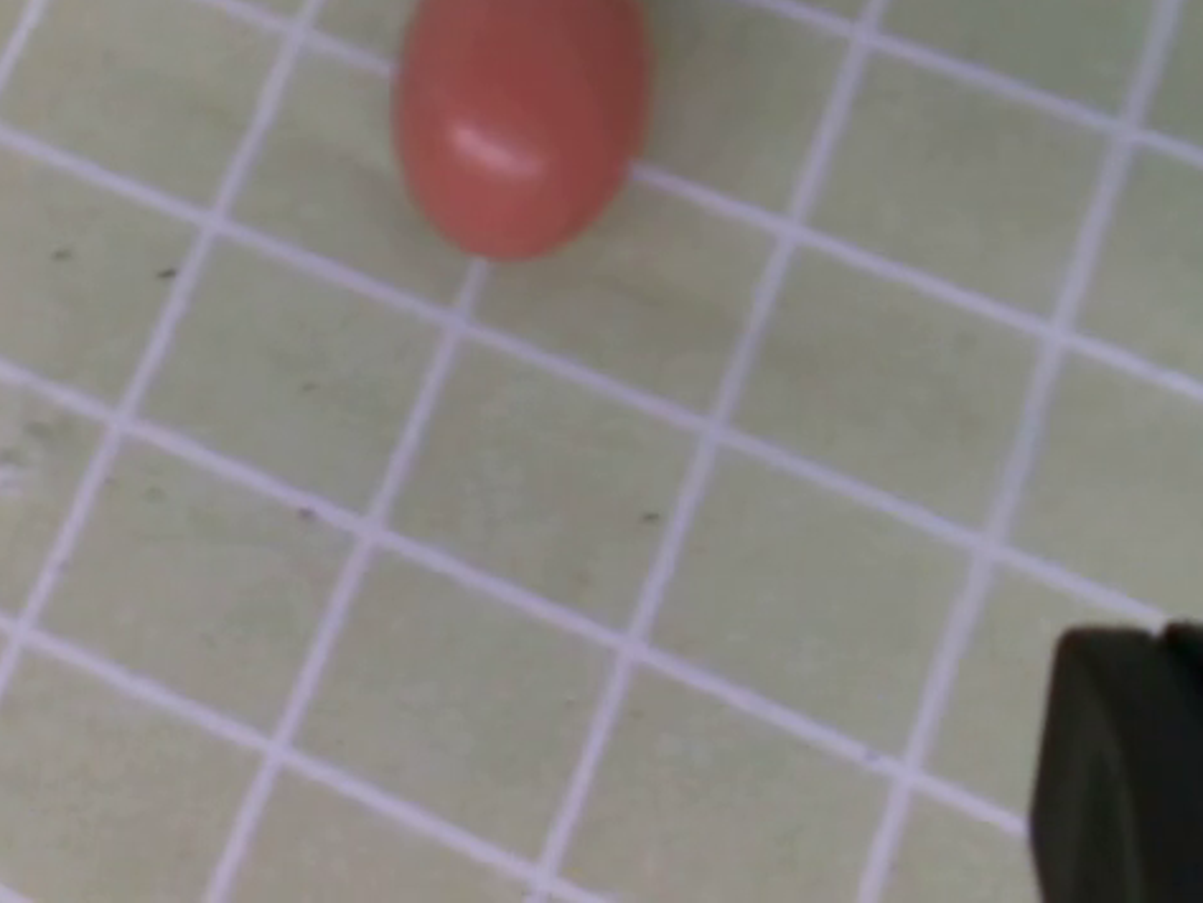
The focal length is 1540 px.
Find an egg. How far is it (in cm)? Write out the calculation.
Location: (520, 82)
Opposite edges: (396, 81), (647, 94)
Size in pixels = √((647 − 396)² + (94 − 81)²) = 251 px
Actual size ≈ 4.1 cm
Distance from the camera = focal length × actual size / size in pixels = 1540 × 4.1 / 251 = 25.2 cm
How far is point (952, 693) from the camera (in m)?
0.25
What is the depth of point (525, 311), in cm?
27.0
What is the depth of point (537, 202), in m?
0.24
